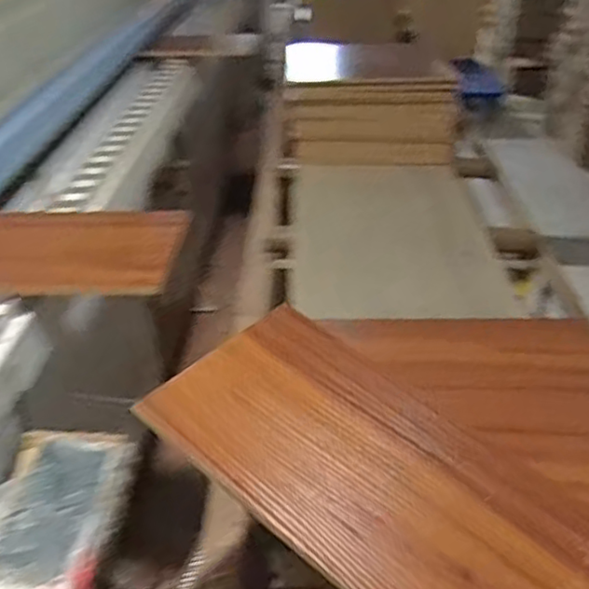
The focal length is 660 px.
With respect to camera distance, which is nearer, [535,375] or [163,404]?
[163,404]

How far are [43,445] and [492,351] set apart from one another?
53.1 cm

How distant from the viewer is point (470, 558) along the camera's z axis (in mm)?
474

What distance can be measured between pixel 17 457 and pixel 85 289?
0.20 m

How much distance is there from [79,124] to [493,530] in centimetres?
108.4

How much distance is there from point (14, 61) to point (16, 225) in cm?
37.7

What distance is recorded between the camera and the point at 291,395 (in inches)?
22.61

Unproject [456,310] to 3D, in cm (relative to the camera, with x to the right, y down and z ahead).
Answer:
(29.2, 3.0, 117.9)

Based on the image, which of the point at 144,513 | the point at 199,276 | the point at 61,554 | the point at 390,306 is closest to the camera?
the point at 61,554

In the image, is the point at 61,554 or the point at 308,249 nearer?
the point at 61,554

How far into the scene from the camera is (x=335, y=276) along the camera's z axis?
132.3cm

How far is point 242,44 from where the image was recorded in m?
2.17

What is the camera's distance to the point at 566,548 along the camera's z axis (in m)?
0.49

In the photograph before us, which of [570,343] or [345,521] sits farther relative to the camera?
[570,343]

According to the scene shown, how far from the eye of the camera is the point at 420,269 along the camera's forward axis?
1.20m

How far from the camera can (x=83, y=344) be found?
4.081 ft

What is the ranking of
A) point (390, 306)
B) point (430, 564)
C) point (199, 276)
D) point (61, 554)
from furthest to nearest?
point (199, 276)
point (390, 306)
point (61, 554)
point (430, 564)

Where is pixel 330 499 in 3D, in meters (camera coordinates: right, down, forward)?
(0.028, 0.158, 0.496)

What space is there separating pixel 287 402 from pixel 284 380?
2.4 cm

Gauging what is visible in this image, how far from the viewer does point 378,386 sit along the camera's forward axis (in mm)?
589

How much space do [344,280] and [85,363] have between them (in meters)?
0.52

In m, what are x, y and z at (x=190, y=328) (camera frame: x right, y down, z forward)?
(-0.356, 0.120, 2.274)

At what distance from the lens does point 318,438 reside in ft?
1.77
